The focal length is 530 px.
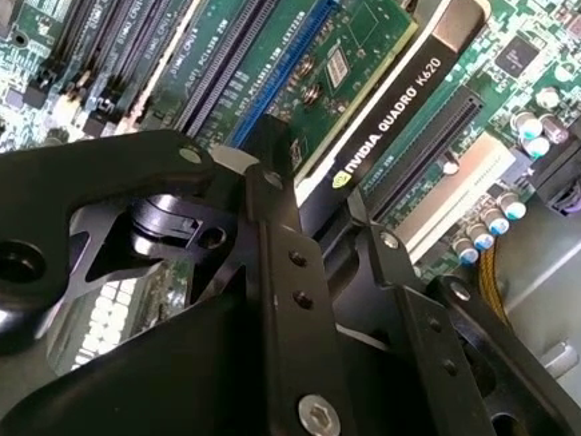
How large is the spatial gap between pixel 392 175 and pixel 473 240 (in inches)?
1.83

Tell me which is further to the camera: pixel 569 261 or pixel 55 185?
pixel 569 261

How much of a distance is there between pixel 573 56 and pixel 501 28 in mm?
29

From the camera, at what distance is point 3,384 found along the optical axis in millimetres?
61

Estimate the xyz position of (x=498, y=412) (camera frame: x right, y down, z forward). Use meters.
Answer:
(0.039, 0.036, 0.102)

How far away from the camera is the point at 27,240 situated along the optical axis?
2.68 inches

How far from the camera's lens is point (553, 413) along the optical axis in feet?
0.310

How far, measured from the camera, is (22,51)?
0.175 metres

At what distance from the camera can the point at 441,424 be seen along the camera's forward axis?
0.073 metres

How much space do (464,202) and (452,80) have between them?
4.6 centimetres

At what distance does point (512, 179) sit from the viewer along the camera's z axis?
208mm

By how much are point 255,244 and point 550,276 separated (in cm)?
15.5

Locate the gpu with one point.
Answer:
(379, 62)

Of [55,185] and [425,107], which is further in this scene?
[425,107]

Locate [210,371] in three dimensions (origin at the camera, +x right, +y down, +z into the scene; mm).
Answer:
(-11, 20, 72)

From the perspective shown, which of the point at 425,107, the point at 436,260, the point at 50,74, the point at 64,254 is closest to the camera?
the point at 64,254

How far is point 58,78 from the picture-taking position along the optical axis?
0.174 metres

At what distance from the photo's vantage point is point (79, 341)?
18.0 cm
